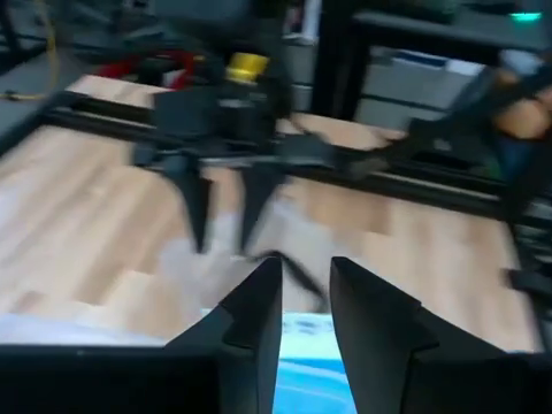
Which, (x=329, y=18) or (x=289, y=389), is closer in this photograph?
(x=289, y=389)

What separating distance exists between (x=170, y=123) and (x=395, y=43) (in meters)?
0.65

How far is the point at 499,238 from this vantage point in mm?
499

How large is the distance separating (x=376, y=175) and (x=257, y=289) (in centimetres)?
49.9

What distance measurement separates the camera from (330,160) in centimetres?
30.1

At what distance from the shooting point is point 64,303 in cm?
38.0

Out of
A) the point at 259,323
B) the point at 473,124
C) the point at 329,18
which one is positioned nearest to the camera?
the point at 259,323

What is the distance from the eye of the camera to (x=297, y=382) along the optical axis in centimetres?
29.7

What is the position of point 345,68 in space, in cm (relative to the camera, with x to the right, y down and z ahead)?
(15.7, -31.6, 85.6)

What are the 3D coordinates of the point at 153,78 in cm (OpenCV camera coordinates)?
(-70.2, -73.3, 210.0)

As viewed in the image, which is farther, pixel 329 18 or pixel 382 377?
pixel 329 18

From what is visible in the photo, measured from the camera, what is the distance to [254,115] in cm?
30.2

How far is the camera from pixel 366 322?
74mm

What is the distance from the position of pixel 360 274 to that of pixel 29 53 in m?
3.14

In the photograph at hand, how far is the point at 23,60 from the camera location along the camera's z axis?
2.47 metres

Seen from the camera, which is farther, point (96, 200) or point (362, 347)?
point (96, 200)

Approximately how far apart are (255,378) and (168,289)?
37.1 centimetres

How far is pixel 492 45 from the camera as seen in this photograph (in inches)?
28.09

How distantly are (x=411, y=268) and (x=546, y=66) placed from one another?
0.26 m

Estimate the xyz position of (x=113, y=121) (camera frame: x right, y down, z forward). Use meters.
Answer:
(-0.273, -0.143, 0.612)

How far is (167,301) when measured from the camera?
39.2cm

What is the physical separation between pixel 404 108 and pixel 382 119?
0.744 ft

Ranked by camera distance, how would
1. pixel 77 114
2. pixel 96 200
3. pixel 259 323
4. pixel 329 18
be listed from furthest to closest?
pixel 329 18, pixel 77 114, pixel 96 200, pixel 259 323
